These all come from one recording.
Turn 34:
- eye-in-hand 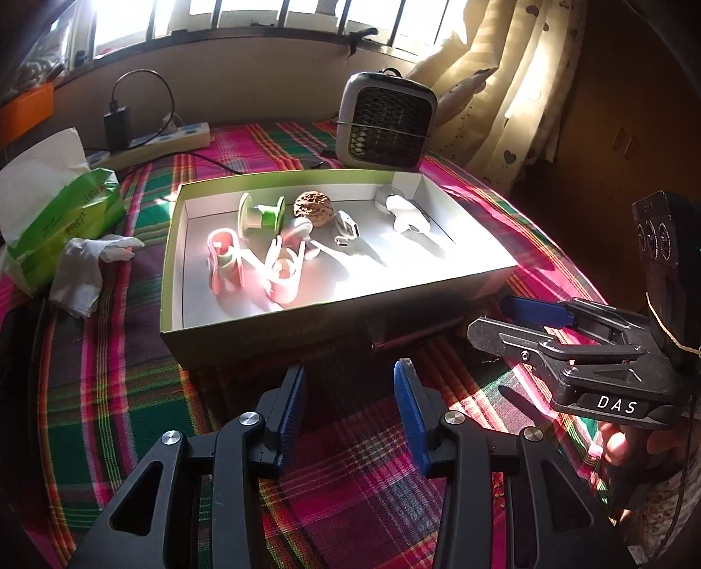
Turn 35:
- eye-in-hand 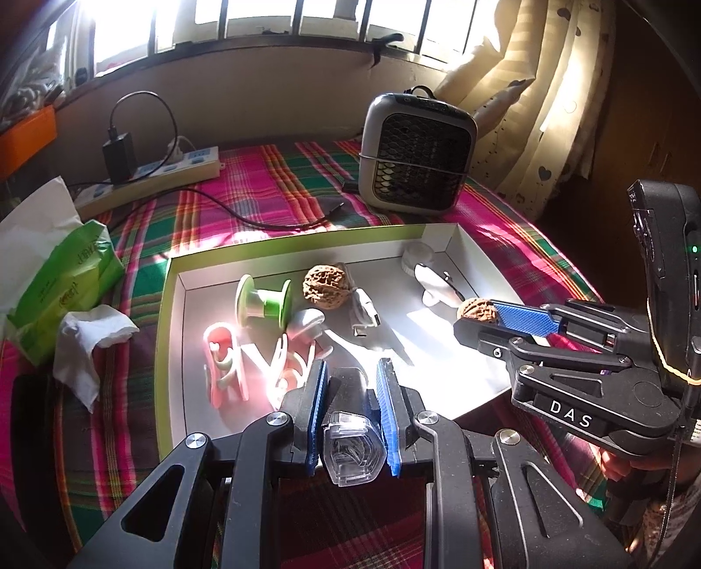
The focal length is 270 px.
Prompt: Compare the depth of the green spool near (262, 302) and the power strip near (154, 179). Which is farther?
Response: Depth comparison of the green spool near (262, 302) and the power strip near (154, 179): the farther is the power strip.

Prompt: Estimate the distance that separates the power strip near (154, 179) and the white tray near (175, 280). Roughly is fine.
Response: The estimated distance from the white tray near (175, 280) to the power strip near (154, 179) is 23cm.

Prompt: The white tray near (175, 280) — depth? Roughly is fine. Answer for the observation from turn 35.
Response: From the look of it, the white tray near (175, 280) is 16cm from the camera.

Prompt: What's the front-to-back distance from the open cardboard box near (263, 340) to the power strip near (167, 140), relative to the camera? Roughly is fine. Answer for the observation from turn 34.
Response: Measured from the camera, the power strip near (167, 140) sits behind the open cardboard box near (263, 340) by 15cm.

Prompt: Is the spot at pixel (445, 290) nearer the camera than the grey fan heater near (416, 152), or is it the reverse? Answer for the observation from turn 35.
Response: Looking at the spot at pixel (445, 290) and the grey fan heater near (416, 152), what sits nearer the lens is the spot at pixel (445, 290).

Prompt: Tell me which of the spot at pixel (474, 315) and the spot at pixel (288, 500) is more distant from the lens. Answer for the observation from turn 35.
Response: Ranking the spot at pixel (474, 315) and the spot at pixel (288, 500) by depth, the farther comes out as the spot at pixel (474, 315).

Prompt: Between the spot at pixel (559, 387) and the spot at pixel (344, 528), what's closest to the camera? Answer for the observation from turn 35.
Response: For the spot at pixel (559, 387) versus the spot at pixel (344, 528), closer to the camera is the spot at pixel (559, 387).

